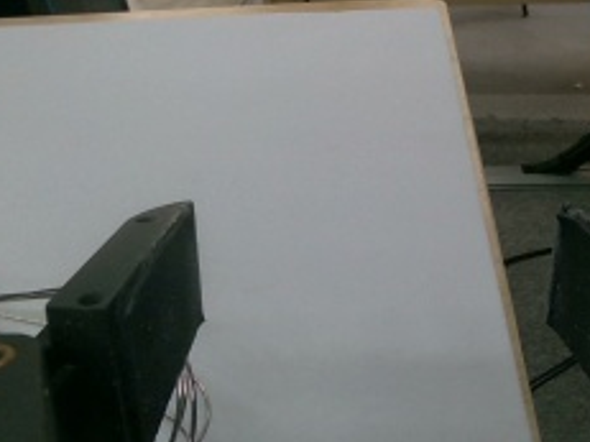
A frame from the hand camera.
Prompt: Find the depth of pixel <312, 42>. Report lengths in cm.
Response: Approx. 36.2 cm

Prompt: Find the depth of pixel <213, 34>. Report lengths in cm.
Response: Approx. 39.9 cm

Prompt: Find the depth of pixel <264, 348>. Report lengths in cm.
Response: Approx. 16.6 cm

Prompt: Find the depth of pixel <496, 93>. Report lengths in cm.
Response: Approx. 195.6 cm

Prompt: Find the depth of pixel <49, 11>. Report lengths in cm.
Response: Approx. 165.1 cm

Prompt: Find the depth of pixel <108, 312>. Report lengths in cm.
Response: Approx. 7.0 cm

